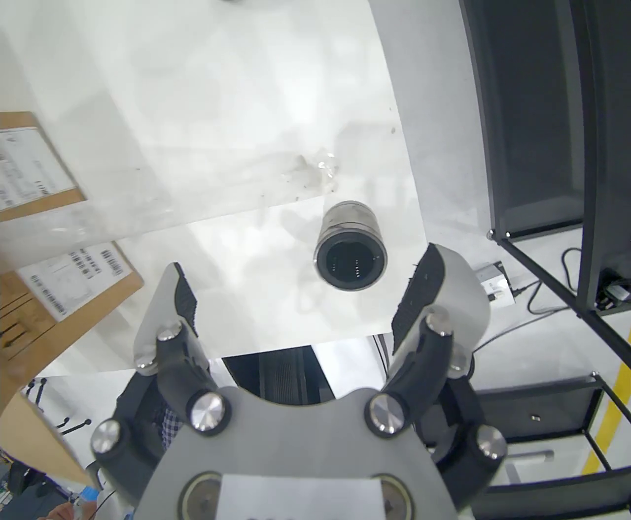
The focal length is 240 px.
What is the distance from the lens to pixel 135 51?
0.19 m

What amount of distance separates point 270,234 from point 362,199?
9.9cm

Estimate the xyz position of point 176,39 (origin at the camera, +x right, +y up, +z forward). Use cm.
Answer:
(-10.3, 17.2, 17.7)

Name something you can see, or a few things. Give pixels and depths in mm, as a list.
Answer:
- metal cylinder (350, 251): 167 mm

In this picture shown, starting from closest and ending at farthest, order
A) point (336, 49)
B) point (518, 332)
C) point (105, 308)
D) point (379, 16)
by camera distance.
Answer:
1. point (336, 49)
2. point (105, 308)
3. point (379, 16)
4. point (518, 332)

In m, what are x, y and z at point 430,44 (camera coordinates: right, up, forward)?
(0.343, 0.566, 0.588)

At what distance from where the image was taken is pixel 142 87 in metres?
0.20

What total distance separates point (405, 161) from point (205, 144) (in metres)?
0.18

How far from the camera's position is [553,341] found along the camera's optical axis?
2.802ft

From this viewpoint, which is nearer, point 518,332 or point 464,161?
point 464,161

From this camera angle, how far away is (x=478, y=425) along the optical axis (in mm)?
64

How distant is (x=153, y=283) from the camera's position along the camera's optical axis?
0.31m

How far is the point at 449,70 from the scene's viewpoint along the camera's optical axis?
603mm

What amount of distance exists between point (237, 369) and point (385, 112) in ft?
2.51

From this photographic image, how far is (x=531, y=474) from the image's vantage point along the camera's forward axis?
115.0 cm

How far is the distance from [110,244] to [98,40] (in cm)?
20.6

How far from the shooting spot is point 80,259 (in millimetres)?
237

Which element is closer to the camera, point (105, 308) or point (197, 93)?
point (197, 93)
